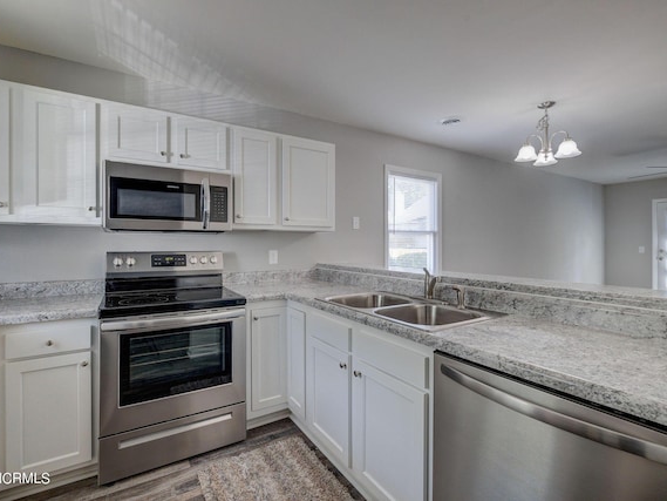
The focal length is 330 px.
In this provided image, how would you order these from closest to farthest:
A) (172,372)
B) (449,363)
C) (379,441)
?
(449,363)
(379,441)
(172,372)

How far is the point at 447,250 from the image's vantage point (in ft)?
14.0

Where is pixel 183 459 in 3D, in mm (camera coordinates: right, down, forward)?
(-882, 1221, 1921)

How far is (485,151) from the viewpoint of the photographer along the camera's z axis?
4.50 meters

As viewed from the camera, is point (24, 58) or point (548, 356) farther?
point (24, 58)

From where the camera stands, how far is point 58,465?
165 cm

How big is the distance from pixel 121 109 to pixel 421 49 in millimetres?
1881

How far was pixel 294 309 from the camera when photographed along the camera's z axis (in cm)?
224

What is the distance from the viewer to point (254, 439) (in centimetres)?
216

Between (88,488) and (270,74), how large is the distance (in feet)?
8.93

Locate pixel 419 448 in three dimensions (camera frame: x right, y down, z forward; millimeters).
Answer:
(327, 764, 1306)

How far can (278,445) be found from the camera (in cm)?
210

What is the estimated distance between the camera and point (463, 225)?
4467 millimetres

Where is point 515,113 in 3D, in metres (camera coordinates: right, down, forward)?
(1.67, -1.27, 3.17)

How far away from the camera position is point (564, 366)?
958 millimetres

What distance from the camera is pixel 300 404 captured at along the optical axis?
2.18 m

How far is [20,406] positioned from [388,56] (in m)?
2.81

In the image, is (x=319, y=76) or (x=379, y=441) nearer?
(x=379, y=441)

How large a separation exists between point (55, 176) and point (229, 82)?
1314 mm

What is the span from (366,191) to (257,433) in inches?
96.7

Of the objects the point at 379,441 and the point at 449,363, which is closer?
the point at 449,363

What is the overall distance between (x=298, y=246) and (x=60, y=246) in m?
1.75

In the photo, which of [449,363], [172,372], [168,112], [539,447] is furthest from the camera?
[168,112]
